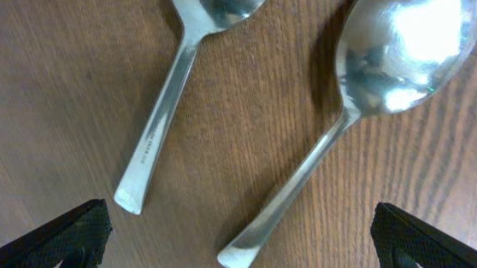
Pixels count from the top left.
In a straight line, how far is the spoon located at (415,24) from the fingertips?
A: 0.060 metres
B: 0.088 metres
Answer:
B
